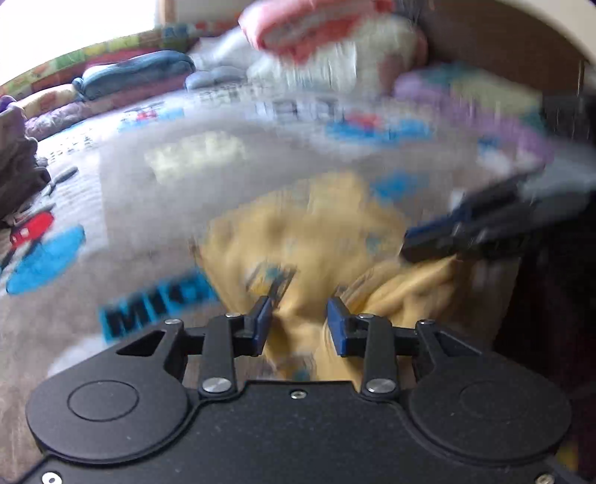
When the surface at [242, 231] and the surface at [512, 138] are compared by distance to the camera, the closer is the surface at [242, 231].
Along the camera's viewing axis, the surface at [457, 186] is 0.323 meters out.
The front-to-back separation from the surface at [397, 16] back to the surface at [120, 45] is 0.181 meters.
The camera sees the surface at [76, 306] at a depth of 0.160 meters.
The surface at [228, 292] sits 0.176 meters from the camera.
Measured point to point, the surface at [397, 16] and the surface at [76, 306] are 1.404 meters apart.
